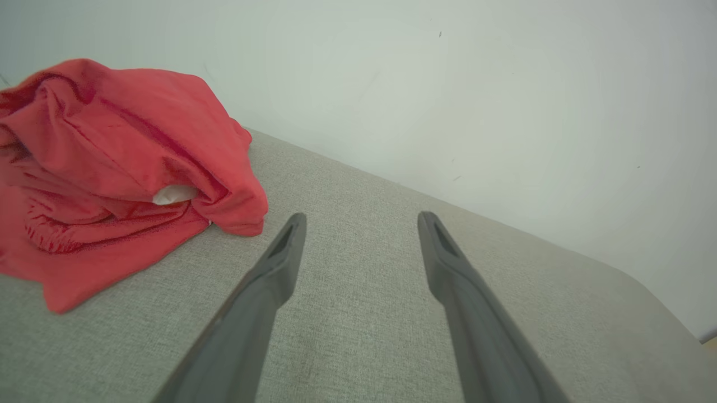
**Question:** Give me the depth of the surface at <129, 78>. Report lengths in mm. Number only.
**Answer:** 167

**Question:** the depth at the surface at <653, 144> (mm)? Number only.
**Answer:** 574

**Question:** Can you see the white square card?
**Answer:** no

